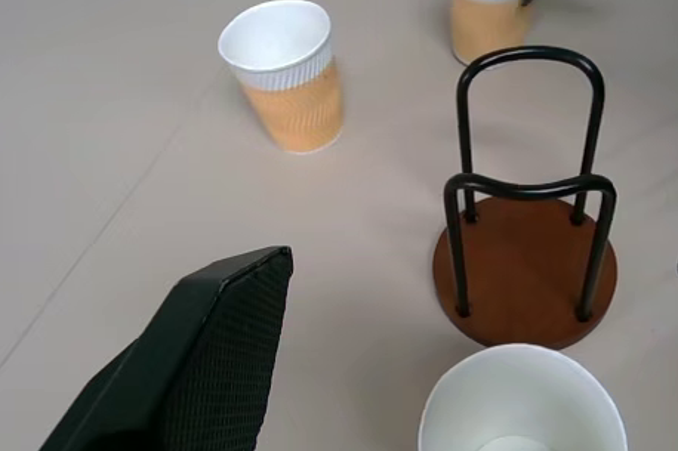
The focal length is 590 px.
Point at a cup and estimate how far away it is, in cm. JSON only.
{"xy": [277, 43], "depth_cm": 38.8}
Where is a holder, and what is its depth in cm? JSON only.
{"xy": [514, 286], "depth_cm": 32.3}
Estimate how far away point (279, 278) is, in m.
0.098
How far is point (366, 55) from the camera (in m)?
0.464
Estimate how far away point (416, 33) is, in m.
0.472
